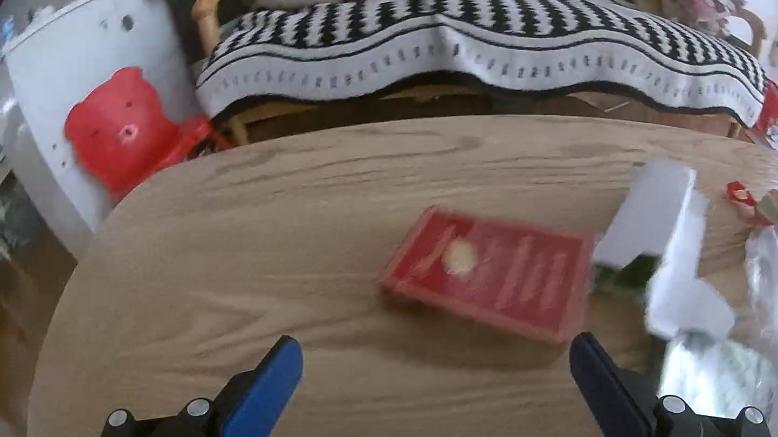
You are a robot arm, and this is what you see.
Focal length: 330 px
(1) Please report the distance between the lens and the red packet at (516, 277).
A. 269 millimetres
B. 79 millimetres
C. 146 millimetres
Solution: C
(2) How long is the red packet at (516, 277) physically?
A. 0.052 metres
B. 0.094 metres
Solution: B
